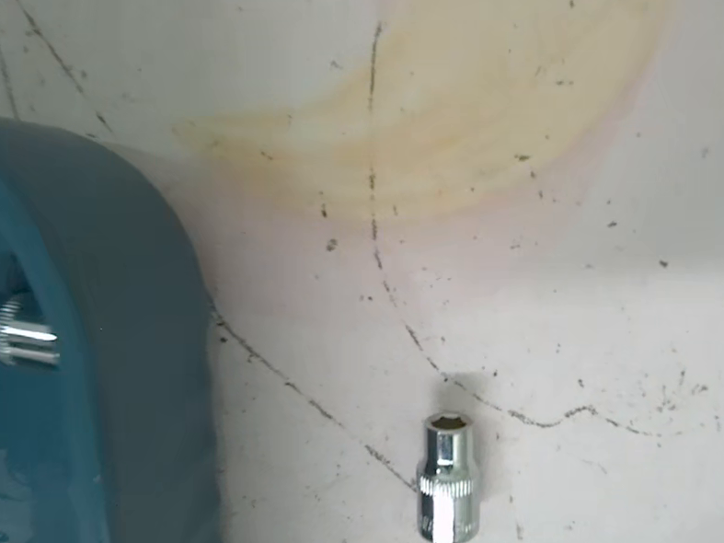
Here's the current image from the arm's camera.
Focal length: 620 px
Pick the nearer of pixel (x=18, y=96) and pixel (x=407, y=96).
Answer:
Looks like pixel (x=407, y=96).
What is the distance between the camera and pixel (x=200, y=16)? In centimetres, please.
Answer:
That's 16.6cm.
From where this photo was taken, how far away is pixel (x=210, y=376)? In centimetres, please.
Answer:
Roughly 17.3cm from the viewpoint.
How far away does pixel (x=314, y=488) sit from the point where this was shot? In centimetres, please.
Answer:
17.7cm or so.
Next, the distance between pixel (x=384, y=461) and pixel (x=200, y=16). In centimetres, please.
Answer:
roughly 11.6cm
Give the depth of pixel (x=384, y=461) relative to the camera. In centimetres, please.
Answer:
Approximately 17.1cm.
